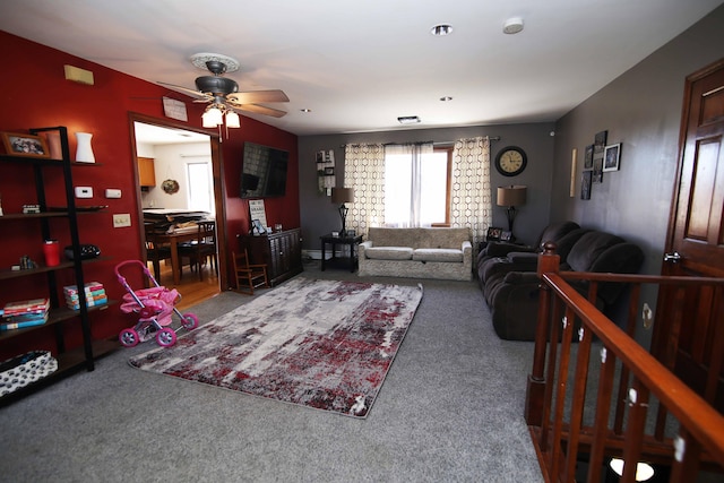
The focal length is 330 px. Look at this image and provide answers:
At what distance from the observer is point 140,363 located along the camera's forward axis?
9.02 feet

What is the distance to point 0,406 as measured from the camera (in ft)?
7.22

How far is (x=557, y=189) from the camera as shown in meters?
5.30

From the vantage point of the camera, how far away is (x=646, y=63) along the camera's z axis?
2.89 m

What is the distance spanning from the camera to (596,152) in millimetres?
3770

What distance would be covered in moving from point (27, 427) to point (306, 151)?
560 centimetres

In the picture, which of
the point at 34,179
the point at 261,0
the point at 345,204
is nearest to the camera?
the point at 261,0

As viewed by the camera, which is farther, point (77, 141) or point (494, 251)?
point (494, 251)

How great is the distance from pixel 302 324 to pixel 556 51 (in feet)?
11.1

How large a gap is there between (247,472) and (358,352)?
1.35 m

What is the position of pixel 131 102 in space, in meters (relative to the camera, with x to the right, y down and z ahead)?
(-2.24, -1.36, 3.25)

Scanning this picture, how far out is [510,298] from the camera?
3119mm

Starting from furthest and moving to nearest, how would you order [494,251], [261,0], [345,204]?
[345,204]
[494,251]
[261,0]

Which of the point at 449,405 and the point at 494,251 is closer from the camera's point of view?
the point at 449,405

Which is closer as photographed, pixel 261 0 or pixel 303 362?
pixel 261 0

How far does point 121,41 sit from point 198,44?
0.56 metres

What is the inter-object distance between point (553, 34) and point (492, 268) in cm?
241

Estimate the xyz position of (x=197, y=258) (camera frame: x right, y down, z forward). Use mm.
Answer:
(-2775, 286, 5617)

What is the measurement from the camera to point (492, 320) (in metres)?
3.30

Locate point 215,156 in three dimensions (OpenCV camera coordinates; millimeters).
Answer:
(-1989, -1152, 4523)

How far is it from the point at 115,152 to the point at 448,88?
345cm

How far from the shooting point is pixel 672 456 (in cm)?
176

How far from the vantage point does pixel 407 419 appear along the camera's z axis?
6.81 ft
